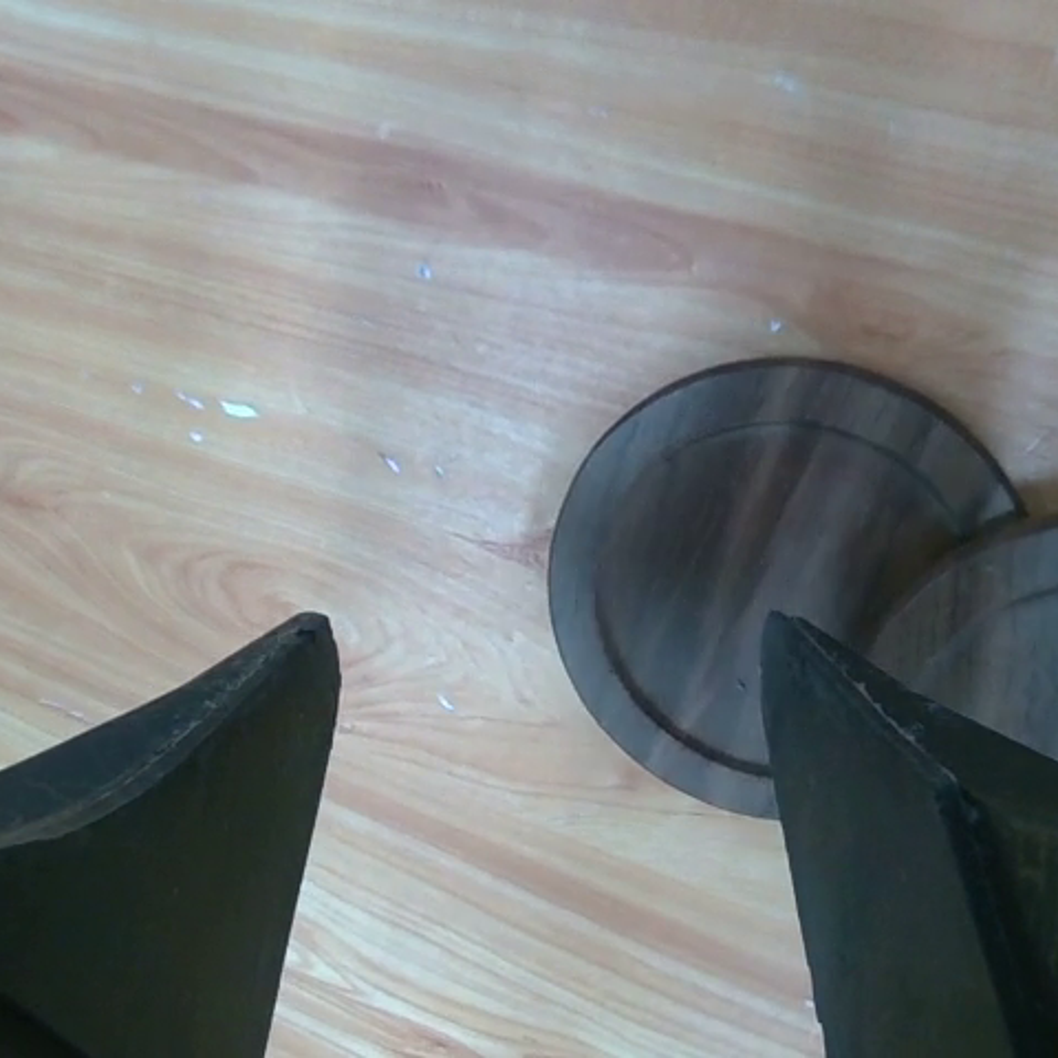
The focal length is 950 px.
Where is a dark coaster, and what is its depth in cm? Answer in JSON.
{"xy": [783, 486], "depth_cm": 17.3}
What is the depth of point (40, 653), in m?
0.244
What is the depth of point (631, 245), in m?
0.173
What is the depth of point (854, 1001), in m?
0.101
